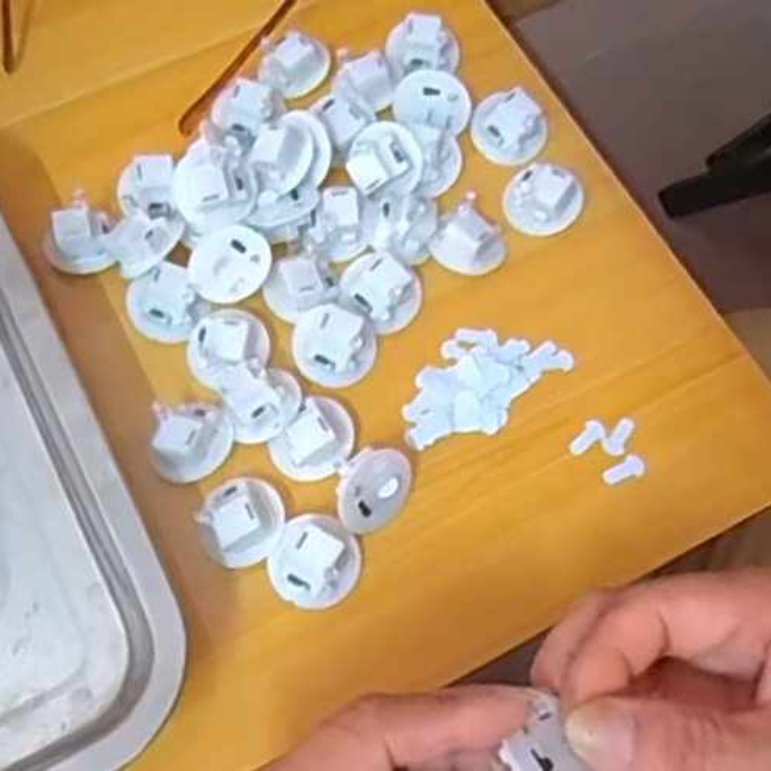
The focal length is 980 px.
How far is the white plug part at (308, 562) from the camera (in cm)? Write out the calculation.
Endpoints: (266, 561), (362, 561)
Physical size ≈ 3.4 cm
Size in pixels = 362 - 266 = 96 px
Depth = focal length × physical size / size in pixels = 980 × 3.4 / 96 = 34.7 cm
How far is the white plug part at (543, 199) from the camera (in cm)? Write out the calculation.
Endpoints: (502, 199), (585, 199)
Physical size ≈ 3.4 cm
Size in pixels = 585 - 502 = 83 px
Depth = focal length × physical size / size in pixels = 980 × 3.4 / 83 = 40.1 cm
